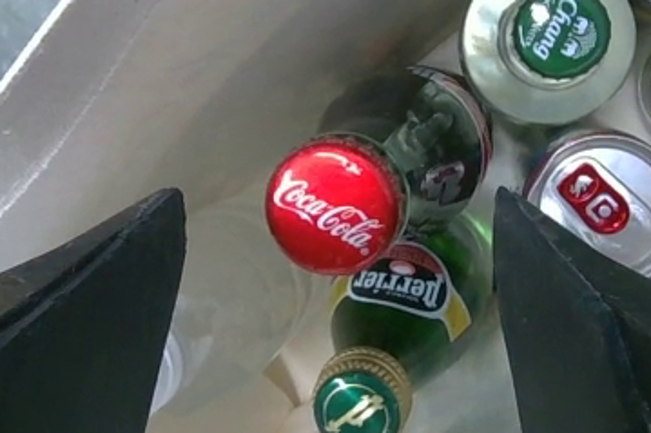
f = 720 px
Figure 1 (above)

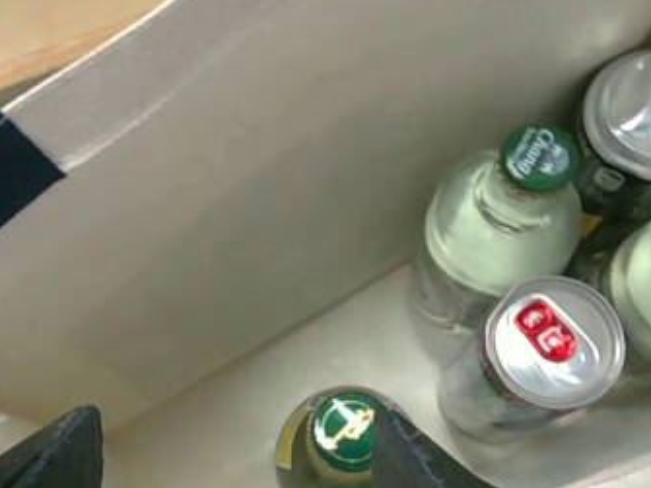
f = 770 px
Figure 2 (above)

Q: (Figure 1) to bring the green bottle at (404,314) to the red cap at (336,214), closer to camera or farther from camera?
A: closer
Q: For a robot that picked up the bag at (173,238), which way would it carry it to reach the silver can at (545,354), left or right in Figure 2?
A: right
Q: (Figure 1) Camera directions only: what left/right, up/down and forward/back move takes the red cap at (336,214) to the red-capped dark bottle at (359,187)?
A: right: 0.005 m, up: 0.005 m, back: 0.001 m
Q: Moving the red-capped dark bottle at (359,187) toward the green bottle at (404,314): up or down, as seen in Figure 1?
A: down
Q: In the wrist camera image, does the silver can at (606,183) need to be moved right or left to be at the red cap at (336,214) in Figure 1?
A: left
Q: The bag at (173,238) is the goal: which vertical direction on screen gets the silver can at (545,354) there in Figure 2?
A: up
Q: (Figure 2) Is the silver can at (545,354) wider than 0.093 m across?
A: no
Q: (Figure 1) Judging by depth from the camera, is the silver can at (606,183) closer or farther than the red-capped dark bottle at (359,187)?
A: farther
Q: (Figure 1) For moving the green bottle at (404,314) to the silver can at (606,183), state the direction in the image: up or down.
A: up
